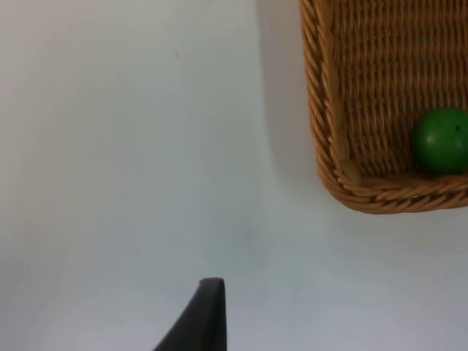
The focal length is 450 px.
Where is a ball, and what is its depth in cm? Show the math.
Pixel: (442, 140)
Opposite edges: (440, 108), (440, 173)
Span in the image = 173 − 108 = 65 px
Real span ≈ 4.2 cm
Depth = focal length × real span / span in the image = 450 × 4.2 / 65 = 29.1 cm
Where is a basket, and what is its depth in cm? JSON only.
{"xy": [322, 110], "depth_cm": 27.5}
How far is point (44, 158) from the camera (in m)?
0.326
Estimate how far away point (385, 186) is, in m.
0.276
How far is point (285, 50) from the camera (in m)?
0.341
